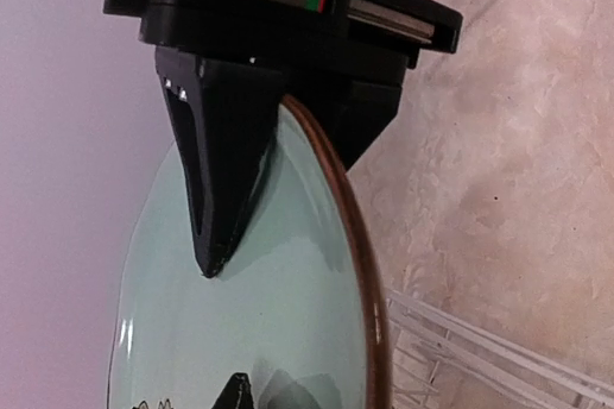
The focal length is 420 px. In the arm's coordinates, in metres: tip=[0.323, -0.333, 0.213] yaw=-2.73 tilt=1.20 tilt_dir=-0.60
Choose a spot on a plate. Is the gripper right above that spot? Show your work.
Plate: at (290, 316)
Spot straight below the gripper: (301, 388)
Error right in the picture ≈ 0.005 m, ignoring height (the point only appears left of the landing spot because of the viewpoint)
Error up in the picture ≈ 0.017 m
Picture right, in the arm's axes = (cos(yaw), sin(yaw)) = (cos(-2.73), sin(-2.73)) = (-0.916, -0.400)
Picture up, in the arm's axes = (-sin(yaw), cos(yaw)) = (0.400, -0.916)
Move = error right · picture right + error up · picture up = 0.005 · (-0.916, -0.400) + 0.017 · (0.400, -0.916) = (0.002, -0.018) m
Target = tip + move = (0.323, -0.333) + (0.002, -0.018) = (0.325, -0.351) m
Length of the move = √(0.002² + (-0.018)²) = 0.018 m
Lined up (within 0.02 m)? 0.018 < 0.02, so yes
